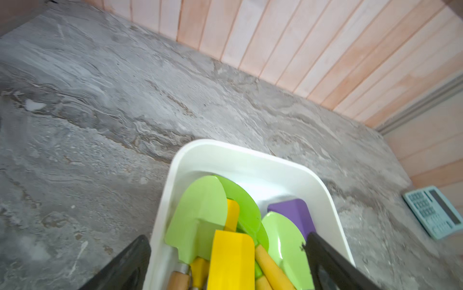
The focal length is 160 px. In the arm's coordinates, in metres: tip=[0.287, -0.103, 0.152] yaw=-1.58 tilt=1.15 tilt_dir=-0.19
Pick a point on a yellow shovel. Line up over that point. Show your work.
Yellow shovel: at (232, 258)
Spot straight below the gripper: (187, 258)
Offset right in the picture ≈ 0.042 m
Offset up in the picture ≈ -0.001 m
Picture right, in the arm's axes = (cos(yaw), sin(yaw)) = (cos(-1.58), sin(-1.58)) = (-0.009, -1.000)
Picture up, in the arm's axes = (-sin(yaw), cos(yaw)) = (1.000, -0.009)
Move = offset right · picture right + offset up · picture up = 0.042 · (-0.009, -1.000) + (-0.001) · (1.000, -0.009) = (-0.001, -0.042) m
Goal = tip + move = (0.287, -0.103) + (-0.001, -0.042) = (0.286, -0.145) m
Distance to move = √((-0.001)² + (-0.042)²) = 0.042 m
Lined up before the move (within 0.02 m)? 0.042 ≥ 0.02, so no
